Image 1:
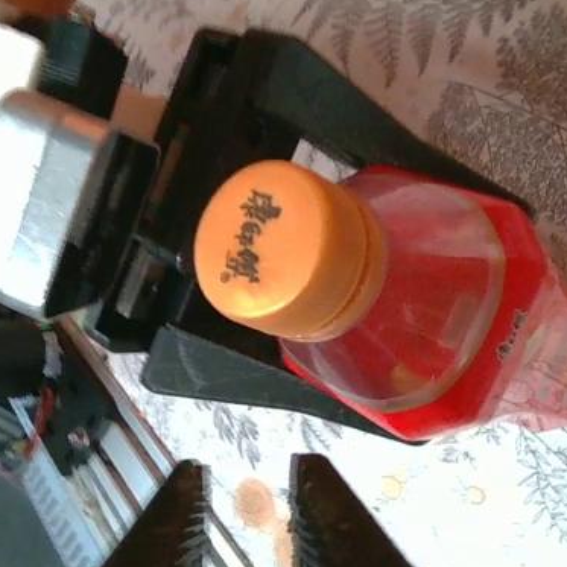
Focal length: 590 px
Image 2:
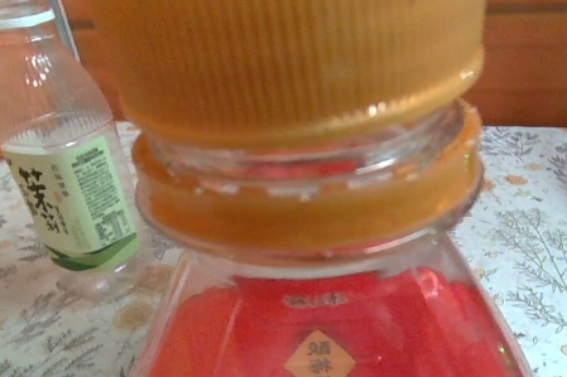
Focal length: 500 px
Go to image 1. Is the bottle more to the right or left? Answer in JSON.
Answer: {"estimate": "right"}
